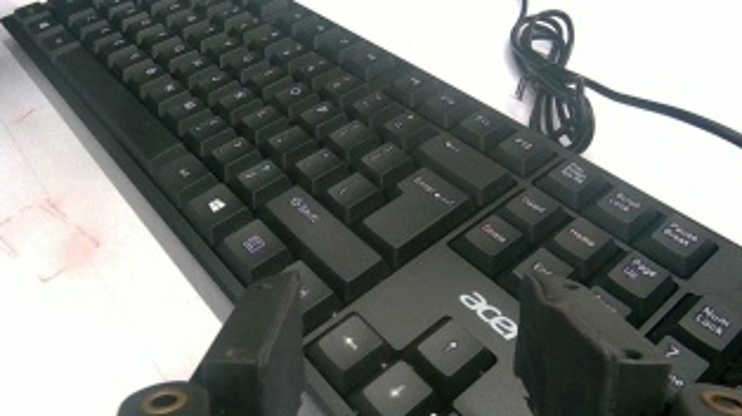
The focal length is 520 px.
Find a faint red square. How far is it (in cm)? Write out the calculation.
Location: (36, 235)
Endpoints: (24, 264), (62, 215)
Apparent size = sqrt((62 - 24)^2 + (264 - 215)^2) = 62 px
Actual size: about 2.4 cm
Distance = focal length * actual size / apparent size = 520 * 2.4 / 62 = 20.1 cm
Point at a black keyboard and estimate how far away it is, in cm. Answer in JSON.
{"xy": [320, 166], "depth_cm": 18.2}
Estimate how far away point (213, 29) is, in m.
0.253
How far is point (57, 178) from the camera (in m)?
0.218
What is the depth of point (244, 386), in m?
0.070
